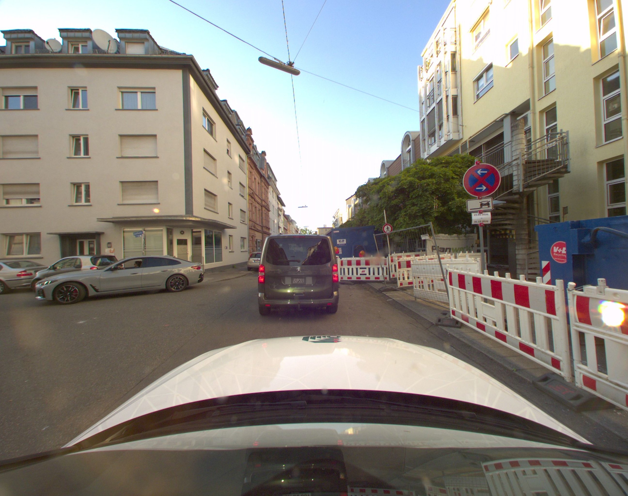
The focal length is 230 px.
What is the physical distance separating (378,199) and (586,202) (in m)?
7.18

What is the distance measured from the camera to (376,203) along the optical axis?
10732mm

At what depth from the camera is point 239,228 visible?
2321 cm

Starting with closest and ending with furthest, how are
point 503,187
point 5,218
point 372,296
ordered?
point 372,296
point 503,187
point 5,218

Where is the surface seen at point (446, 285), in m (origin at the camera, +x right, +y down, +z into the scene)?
(2.48, 0.73, 4.53)

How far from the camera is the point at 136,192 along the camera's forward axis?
13837 mm

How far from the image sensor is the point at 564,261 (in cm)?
344

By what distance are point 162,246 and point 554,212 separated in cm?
1921

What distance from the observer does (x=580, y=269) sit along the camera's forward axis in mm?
3378

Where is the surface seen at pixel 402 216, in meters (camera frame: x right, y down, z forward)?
(3.31, -1.19, 9.27)

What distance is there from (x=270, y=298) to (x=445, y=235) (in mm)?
8025

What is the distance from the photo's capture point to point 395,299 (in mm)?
6784

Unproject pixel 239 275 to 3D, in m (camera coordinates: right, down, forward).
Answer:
(-4.81, 1.76, 14.23)

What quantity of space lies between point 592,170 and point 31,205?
2679cm

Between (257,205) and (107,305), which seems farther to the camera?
(257,205)

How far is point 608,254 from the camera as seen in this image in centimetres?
300

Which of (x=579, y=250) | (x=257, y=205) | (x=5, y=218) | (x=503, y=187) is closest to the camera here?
(x=579, y=250)

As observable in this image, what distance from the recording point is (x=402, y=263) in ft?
26.8

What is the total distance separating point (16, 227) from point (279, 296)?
18.4m

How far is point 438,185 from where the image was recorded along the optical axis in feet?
29.1

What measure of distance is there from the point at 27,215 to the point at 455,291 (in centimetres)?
2130

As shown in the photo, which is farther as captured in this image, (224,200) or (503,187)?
(224,200)
